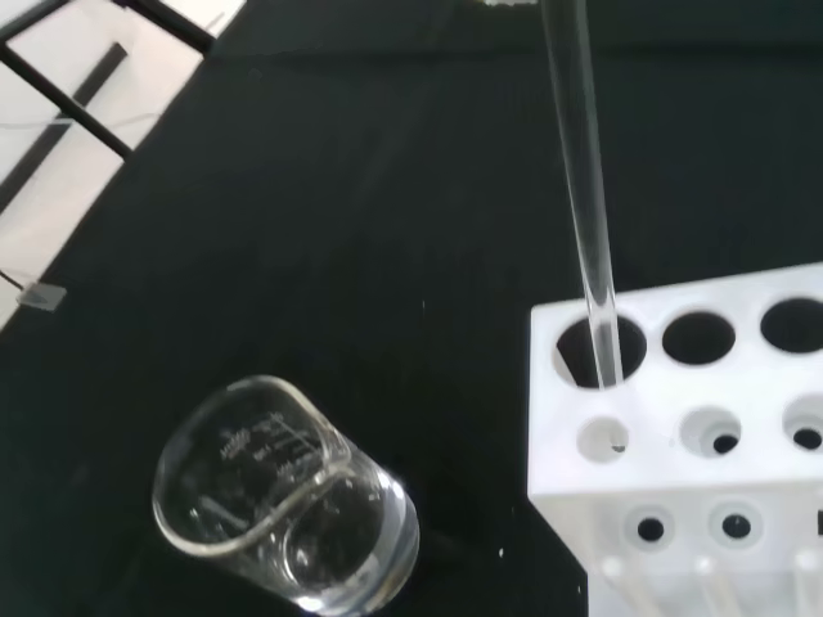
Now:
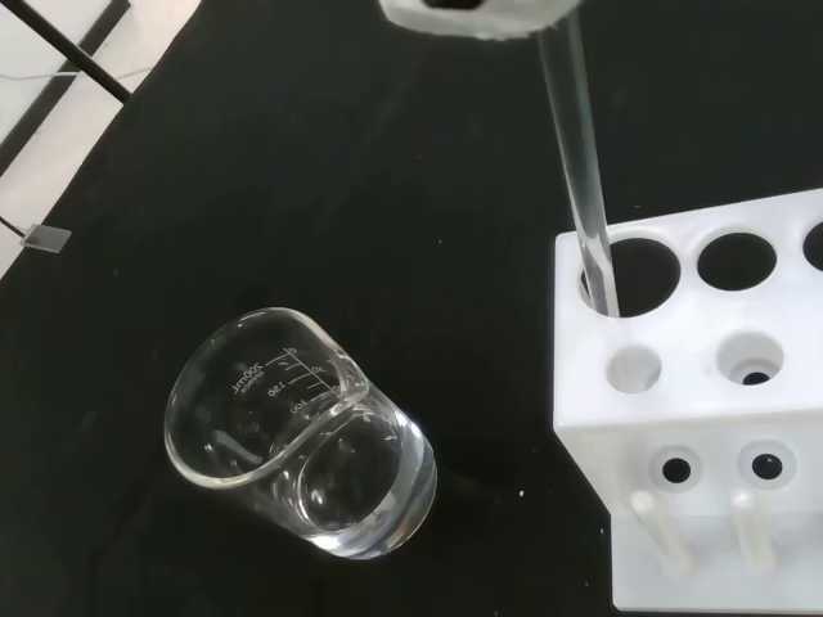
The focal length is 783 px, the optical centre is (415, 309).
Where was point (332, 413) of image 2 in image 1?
[316, 480]
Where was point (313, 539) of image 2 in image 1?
[298, 600]
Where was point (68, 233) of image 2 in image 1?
[64, 291]
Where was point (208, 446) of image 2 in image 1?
[194, 512]
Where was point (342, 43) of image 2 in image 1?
[332, 107]
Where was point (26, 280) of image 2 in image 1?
[20, 336]
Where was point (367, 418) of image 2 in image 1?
[349, 483]
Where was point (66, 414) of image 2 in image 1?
[57, 471]
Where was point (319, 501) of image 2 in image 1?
[304, 562]
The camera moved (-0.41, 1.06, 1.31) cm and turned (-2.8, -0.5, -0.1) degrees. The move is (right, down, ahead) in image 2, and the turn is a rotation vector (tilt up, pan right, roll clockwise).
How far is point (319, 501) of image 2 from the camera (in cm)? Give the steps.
In image 1: (304, 562)
Lens distortion: small
Without the rotation = (304, 562) rotated by (2.8, 0.5, 0.1) degrees = (312, 520)
Disparity in y = 520 - 501 = 19 px
Pixels from centre = 520 - 309 = 211 px
Depth = (focal length * move down - pixels from centre * move ahead) / disparity = (783 * 1.06 - 211 * 1.31) / 19 = (829.98 - 276.41) / 19 = 553.57 / 19 = 29.1 cm
